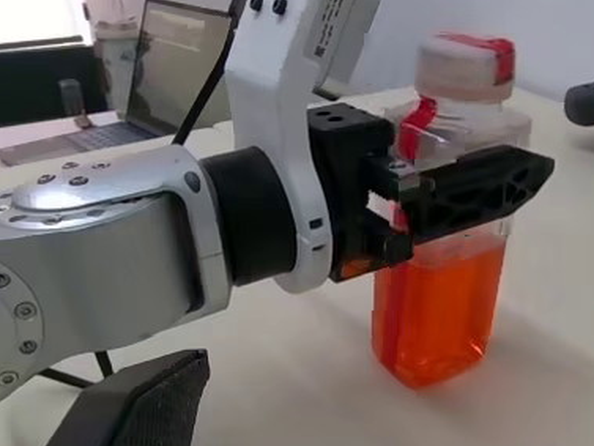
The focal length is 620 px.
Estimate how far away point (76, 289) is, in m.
0.19
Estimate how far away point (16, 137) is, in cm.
108.2
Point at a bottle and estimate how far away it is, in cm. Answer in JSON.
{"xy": [435, 301], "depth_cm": 29.4}
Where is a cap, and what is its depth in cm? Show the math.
Location: (460, 66)
Opposite edges: (417, 62), (514, 73)
Span in pixels = sqrt((514 - 417)**2 + (73 - 62)**2) = 98 px
True span ~ 4.1 cm
Depth = focal length * true span / span in pixels = 620 * 4.1 / 98 = 25.9 cm
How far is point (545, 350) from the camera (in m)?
0.34
